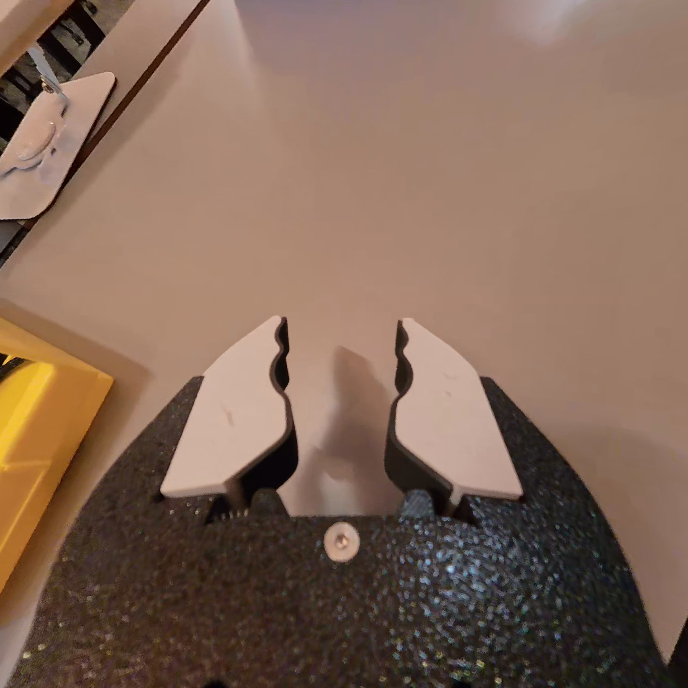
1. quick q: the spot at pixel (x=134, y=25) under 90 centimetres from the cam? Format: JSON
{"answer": true}
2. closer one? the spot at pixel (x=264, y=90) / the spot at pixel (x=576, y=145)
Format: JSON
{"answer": "spot at pixel (x=576, y=145)"}
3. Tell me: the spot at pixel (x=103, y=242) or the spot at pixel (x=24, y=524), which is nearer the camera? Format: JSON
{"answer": "spot at pixel (x=24, y=524)"}
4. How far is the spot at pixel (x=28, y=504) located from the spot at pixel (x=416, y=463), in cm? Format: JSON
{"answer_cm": 25.6}
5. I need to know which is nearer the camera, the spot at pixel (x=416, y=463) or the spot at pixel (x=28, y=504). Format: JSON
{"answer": "spot at pixel (x=416, y=463)"}
